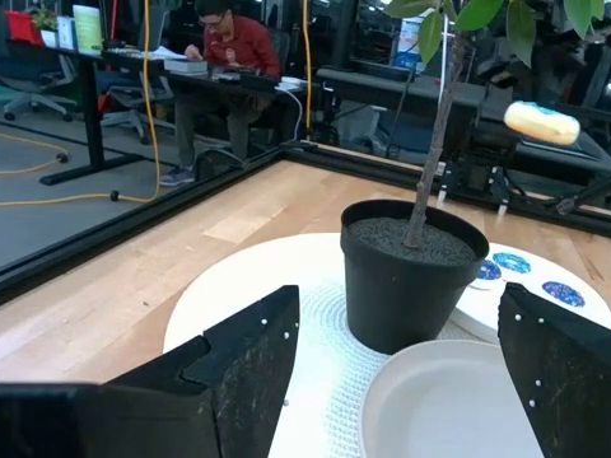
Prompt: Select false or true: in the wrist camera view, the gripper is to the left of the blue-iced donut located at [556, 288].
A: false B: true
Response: B: true

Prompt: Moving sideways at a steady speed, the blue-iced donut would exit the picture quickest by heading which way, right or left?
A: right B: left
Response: A: right

